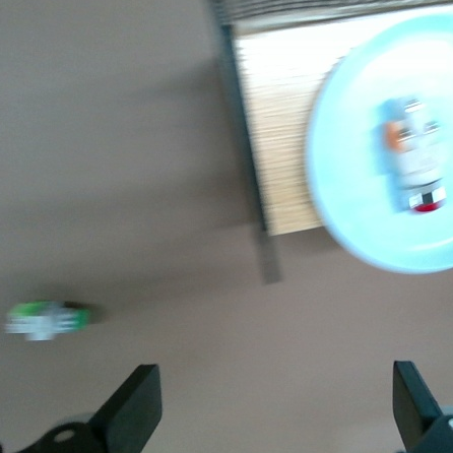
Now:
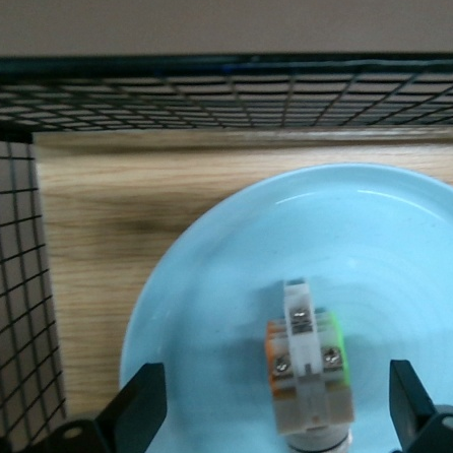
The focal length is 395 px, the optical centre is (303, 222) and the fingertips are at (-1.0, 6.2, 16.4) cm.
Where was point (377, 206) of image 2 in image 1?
[441, 44]
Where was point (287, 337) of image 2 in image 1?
[406, 117]
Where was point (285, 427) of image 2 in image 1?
[408, 168]
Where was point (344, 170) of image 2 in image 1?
[422, 19]
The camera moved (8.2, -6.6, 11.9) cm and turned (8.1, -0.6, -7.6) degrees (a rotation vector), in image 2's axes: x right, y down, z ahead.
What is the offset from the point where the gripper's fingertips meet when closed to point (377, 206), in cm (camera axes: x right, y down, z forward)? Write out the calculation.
Match in image 1: (441, 44)
Lens distortion: small
With the camera's turn undone = (441, 44) rotated by (-8.1, 0.6, 7.6) degrees = (457, 126)
Parallax in x = 457 - 377 = 80 px
Pixels from centre = 457 - 303 = 154 px
Depth = (focal length * move right - pixels from centre * move ahead) / parallax = (395 * 8.2 - 154 * 11.9) / 80 = (3239 - 1832.6) / 80 = 1406.4 / 80 = 17.6 cm
Right of the camera = (x - centre x) * depth / focal length = (377 - 303) * 17.6 / 395 = 3.3 cm
Down from the camera = (y - centre y) * depth / focal length = (206 - 222) * 17.6 / 395 = -0.7 cm
Offset = (right, down, depth) - fingertips = (3.3, -0.7, 17.6) - (-1.0, 6.2, 16.4) = (4.3, -6.9, 1.2) cm
Between the fingers? no
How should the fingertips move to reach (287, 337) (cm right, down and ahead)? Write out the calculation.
Match in image 1: (406, 117)
Lens distortion: small
With the camera's turn undone = (406, 117) rotated by (-8.1, 0.6, 7.6) degrees = (417, 189)
Parallax in y = 189 - 337 = -148 px
Pixels from centre = 189 - 222 = -33 px
Depth = (focal length * move down - pixels from centre * move ahead) / parallax = (395 * (-6.6) - (-33) * 11.9) / (-148) = (-2607 - (-392.7)) / (-148) = -2214.3 / (-148) = 15.0 cm
Right of the camera = (x - centre x) * depth / focal length = (287 - 303) * 15.0 / 395 = -0.6 cm
Down from the camera = (y - centre y) * depth / focal length = (337 - 222) * 15.0 / 395 = 4.4 cm
Offset = (right, down, depth) - fingertips = (-0.6, 4.4, 15.0) - (-1.0, 6.2, 16.4) = (0.4, -1.8, -1.4) cm
Between the fingers? no
